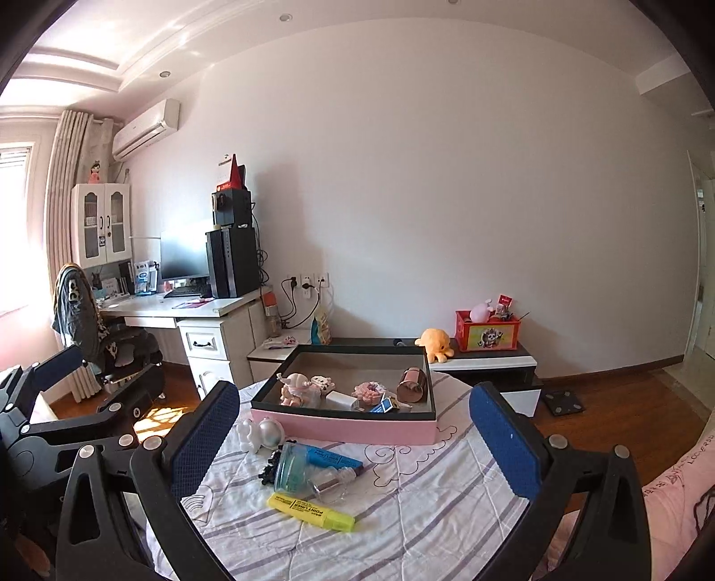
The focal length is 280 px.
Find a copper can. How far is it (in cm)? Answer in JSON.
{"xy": [412, 383], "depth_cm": 45.2}
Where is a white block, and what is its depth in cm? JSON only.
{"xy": [342, 399], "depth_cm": 42.1}
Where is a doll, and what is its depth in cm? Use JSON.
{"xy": [295, 388], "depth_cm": 42.2}
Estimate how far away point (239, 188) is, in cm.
134.8
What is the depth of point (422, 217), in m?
1.423
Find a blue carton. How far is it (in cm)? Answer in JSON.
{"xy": [384, 406], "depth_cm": 36.7}
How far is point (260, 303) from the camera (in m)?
1.528
